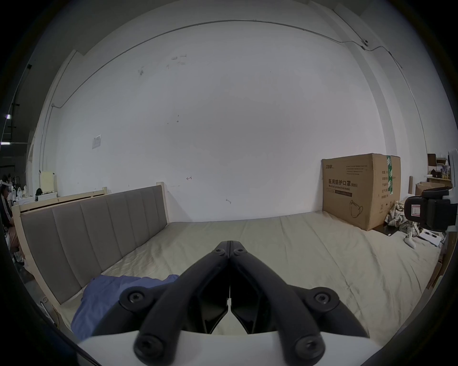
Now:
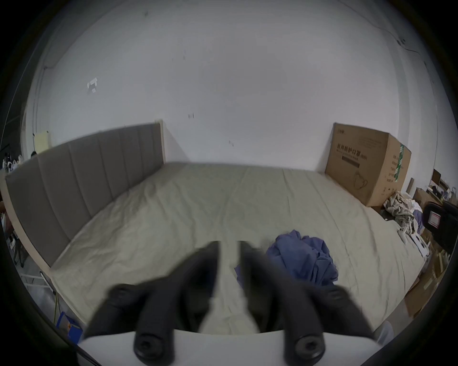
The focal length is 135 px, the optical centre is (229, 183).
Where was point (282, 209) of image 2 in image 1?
[279, 258]
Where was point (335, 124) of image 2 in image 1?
[322, 160]
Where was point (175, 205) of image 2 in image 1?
[180, 264]
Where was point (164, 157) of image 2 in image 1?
[167, 218]
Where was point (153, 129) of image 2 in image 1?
[155, 191]
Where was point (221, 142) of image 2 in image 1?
[219, 201]
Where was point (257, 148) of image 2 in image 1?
[253, 202]
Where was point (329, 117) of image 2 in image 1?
[315, 156]
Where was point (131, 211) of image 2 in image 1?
[139, 269]
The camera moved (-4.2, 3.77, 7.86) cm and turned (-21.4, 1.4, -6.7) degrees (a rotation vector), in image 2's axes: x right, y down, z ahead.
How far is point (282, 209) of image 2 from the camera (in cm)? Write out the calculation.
Match in image 1: (279, 258)
Lens distortion: too large to triangulate
Depth by eye ≈ 55.0 cm
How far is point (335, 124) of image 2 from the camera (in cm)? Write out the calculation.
Match in image 1: (322, 160)
Lens distortion: too large to triangulate
Depth by eye ≈ 89.0 cm
